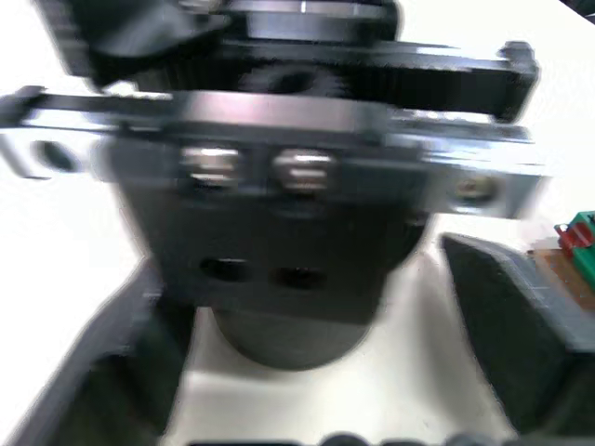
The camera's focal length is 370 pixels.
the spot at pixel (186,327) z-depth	78 millimetres
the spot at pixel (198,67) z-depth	61 millimetres
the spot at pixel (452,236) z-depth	96 millimetres
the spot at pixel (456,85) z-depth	63 millimetres
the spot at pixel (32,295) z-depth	97 millimetres
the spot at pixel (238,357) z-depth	89 millimetres
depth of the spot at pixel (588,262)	98 millimetres
